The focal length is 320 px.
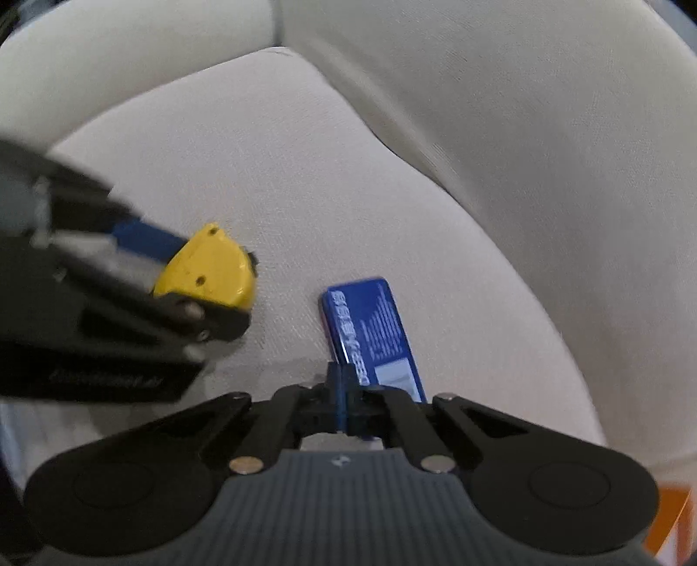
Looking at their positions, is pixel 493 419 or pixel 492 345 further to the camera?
pixel 492 345

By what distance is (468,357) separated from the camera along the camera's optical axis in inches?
8.41

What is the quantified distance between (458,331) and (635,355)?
19.9cm

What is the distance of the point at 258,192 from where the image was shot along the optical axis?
0.227 m

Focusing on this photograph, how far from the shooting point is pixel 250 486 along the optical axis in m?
0.051

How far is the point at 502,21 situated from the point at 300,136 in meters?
0.202

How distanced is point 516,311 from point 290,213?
0.595ft

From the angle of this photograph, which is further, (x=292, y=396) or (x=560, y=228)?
(x=560, y=228)

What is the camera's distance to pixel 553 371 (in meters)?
0.230

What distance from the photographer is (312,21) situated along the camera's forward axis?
0.327 meters

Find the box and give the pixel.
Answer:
[375,327]

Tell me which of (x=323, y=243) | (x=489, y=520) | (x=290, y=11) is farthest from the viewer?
(x=290, y=11)

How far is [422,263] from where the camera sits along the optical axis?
9.13 inches

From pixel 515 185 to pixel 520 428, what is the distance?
0.259m

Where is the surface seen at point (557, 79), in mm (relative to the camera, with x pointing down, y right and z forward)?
(-165, 162, 187)

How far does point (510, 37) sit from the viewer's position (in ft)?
0.636

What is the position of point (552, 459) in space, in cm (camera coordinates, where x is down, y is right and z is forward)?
(3.4, 4.2, 5.4)

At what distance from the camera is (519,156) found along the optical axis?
0.823 feet
